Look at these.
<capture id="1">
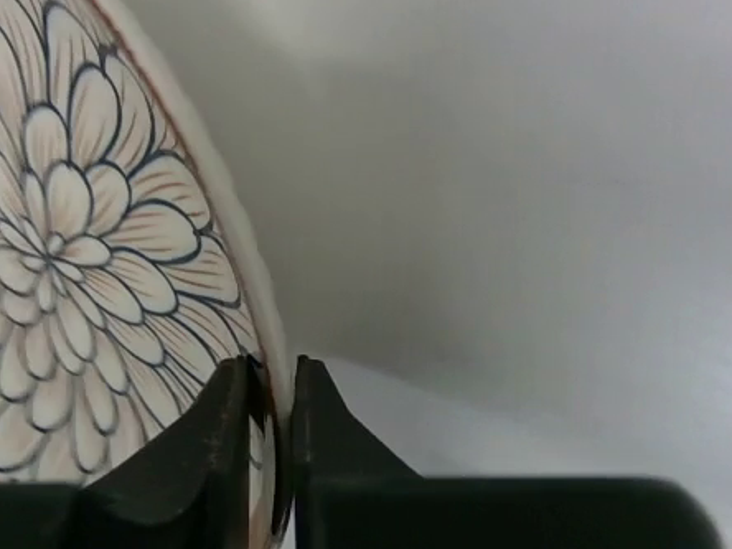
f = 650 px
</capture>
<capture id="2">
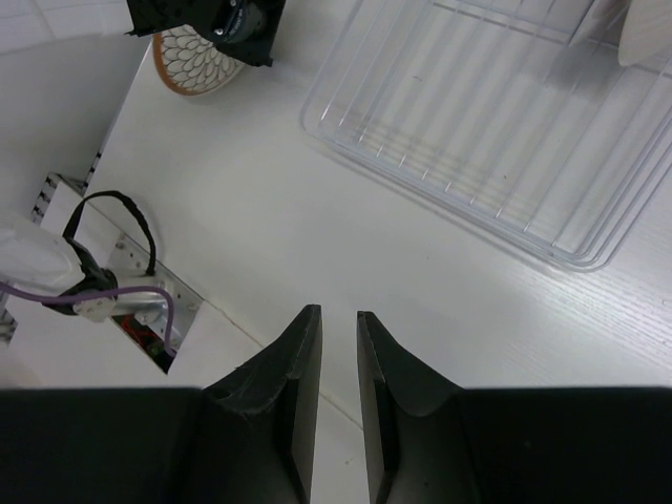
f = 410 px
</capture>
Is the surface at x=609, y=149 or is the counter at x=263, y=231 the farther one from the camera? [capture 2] The counter at x=263, y=231.
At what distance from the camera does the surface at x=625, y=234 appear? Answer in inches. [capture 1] 4.3 inches.
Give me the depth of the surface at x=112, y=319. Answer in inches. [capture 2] 26.0 inches.
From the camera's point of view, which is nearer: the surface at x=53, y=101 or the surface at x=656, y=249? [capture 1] The surface at x=656, y=249.
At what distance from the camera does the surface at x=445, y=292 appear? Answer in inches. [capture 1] 5.0 inches.
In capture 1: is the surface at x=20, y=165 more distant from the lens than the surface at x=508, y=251 Yes.
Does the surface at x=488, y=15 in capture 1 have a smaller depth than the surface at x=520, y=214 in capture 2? Yes.
